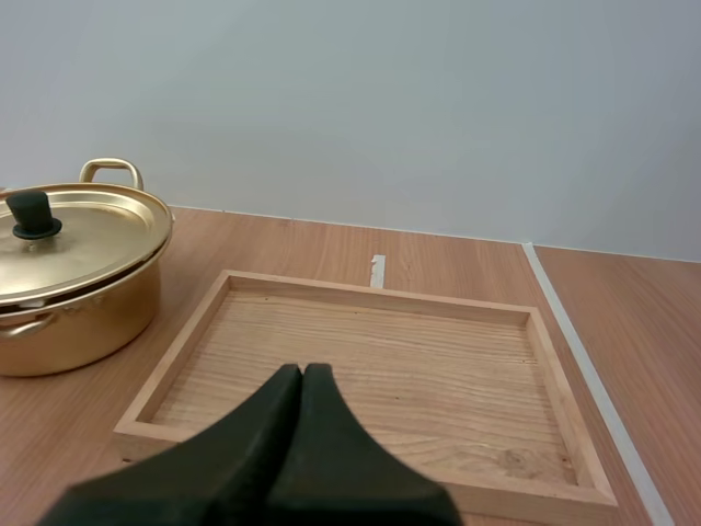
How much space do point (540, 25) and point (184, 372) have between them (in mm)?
392

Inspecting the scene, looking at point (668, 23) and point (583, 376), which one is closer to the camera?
point (583, 376)

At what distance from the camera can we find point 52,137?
466 mm

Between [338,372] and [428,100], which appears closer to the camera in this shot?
[338,372]

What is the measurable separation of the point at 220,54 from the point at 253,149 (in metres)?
0.094

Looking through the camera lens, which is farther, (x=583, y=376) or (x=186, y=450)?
(x=583, y=376)

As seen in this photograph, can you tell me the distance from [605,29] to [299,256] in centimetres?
33.4

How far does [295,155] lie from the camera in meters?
0.448

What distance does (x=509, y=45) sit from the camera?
0.367 meters

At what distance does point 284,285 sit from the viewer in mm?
348

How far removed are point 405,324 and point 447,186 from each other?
0.184 m

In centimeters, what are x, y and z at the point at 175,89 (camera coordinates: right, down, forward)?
(-17.7, -17.8, 42.0)

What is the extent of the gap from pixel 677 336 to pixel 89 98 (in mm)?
602

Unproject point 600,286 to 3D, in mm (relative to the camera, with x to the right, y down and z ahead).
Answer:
(243, 19, 415)

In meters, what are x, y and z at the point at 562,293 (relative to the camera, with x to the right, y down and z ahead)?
(0.199, 0.024, 0.401)

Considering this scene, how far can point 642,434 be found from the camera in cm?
27.2

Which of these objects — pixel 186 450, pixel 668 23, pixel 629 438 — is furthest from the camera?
pixel 668 23

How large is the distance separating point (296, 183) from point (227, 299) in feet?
0.573

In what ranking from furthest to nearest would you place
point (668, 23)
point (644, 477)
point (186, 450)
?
point (668, 23), point (644, 477), point (186, 450)

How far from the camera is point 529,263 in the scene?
44.4 centimetres

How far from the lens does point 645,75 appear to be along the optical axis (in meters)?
0.370

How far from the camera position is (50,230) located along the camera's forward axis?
0.938 feet

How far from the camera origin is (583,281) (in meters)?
0.422
